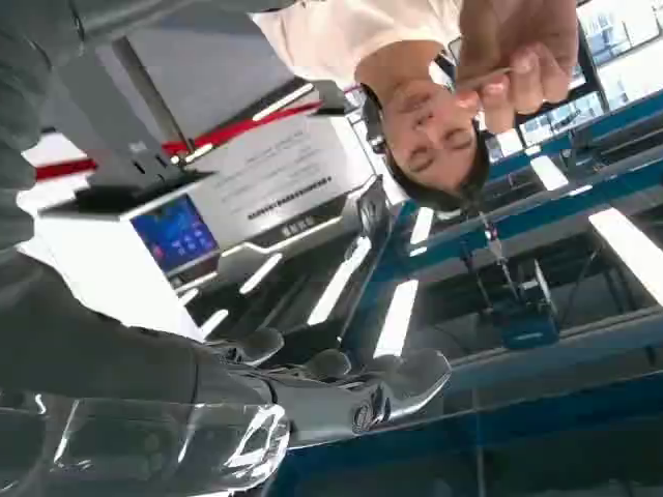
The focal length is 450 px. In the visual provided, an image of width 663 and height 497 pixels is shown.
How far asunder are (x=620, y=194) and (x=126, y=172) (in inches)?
145.89

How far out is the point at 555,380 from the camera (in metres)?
2.230

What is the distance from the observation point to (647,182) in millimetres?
3488

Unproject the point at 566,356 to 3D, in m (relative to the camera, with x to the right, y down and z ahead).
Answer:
(1.151, 0.531, 2.168)

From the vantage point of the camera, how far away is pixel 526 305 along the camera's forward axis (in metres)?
2.055

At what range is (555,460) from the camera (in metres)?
1.947

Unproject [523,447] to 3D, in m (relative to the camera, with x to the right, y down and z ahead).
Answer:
(0.908, 0.942, 2.084)

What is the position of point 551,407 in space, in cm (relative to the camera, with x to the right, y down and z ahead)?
(99.7, 72.0, 199.8)

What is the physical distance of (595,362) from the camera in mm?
2176

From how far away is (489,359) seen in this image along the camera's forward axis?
2277mm

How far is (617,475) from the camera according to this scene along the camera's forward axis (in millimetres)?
1763

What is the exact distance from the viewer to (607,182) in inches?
141.48

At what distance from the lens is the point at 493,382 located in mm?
2325
